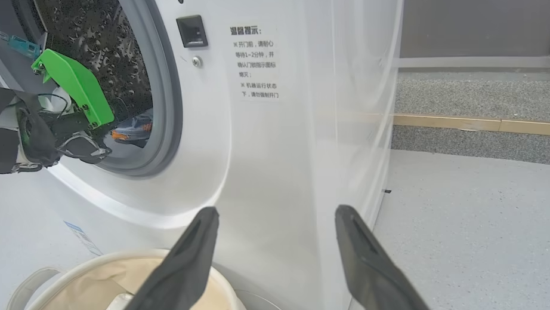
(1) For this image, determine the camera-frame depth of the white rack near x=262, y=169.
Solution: No white rack in view, so I can't say.
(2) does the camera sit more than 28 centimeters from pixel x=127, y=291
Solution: Yep
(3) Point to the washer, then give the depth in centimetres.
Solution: x=278, y=137, 22.5 centimeters
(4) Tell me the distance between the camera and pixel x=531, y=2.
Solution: Around 82.1 centimeters
